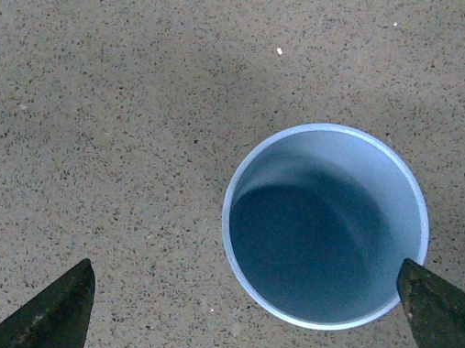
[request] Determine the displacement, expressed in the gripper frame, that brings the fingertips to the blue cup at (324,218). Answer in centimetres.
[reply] 6.7 centimetres right, 6.2 centimetres down and 12.0 centimetres forward
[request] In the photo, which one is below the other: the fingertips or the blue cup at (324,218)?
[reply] the fingertips
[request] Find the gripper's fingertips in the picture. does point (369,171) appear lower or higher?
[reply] higher
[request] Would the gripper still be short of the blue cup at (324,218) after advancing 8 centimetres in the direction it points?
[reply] yes
